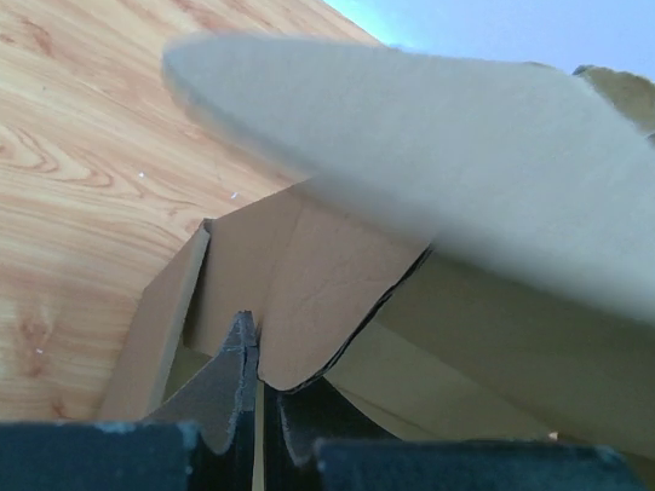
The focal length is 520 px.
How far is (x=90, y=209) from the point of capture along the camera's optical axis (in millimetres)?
259

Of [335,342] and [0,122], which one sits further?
[0,122]

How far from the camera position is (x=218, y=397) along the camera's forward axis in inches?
3.36

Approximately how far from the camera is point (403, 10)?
59.6 centimetres

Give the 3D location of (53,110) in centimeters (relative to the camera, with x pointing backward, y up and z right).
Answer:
(-27.0, 7.4, -14.8)

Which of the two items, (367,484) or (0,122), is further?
(0,122)

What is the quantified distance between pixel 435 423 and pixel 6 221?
0.871 ft

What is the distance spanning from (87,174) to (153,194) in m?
0.038

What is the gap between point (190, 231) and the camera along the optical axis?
11.73 inches

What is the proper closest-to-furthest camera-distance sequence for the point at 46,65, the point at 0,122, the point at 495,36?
1. the point at 0,122
2. the point at 46,65
3. the point at 495,36

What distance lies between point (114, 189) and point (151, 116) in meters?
0.065

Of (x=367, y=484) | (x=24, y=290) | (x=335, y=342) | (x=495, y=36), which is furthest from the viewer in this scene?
(x=495, y=36)

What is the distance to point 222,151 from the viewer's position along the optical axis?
1.137 ft

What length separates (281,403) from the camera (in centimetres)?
8.5

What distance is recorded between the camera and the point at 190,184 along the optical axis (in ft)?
1.029

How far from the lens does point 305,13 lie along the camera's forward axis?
0.511 m

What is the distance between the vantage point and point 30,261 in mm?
226

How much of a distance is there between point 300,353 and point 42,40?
278mm

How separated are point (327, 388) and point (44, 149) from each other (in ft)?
0.757

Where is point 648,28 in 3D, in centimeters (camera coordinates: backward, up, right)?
(-65.4, 24.9, 36.6)

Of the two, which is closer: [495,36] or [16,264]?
[16,264]

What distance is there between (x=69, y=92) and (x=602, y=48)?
62.8 cm

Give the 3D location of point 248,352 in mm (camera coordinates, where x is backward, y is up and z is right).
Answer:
(-111, -23, -17)
